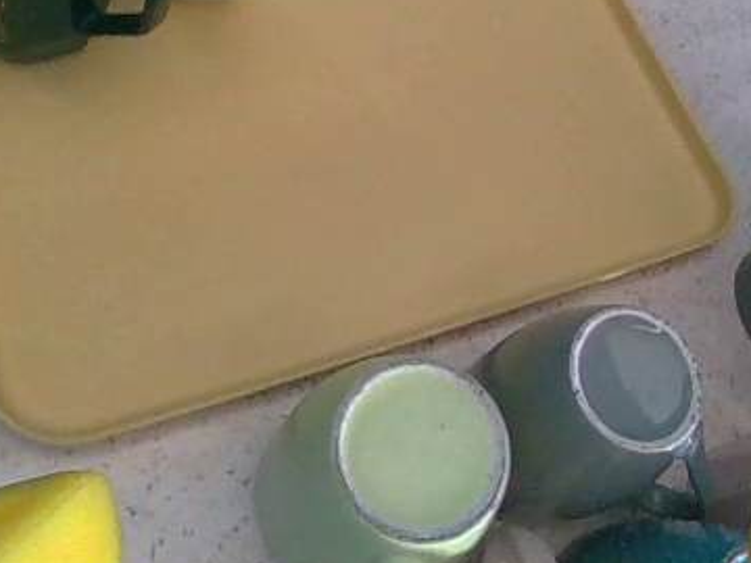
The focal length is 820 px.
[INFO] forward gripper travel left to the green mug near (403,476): 11.6 cm
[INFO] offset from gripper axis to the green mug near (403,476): 0.9 cm left / 10.7 cm down
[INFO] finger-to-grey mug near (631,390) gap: 20.2 cm
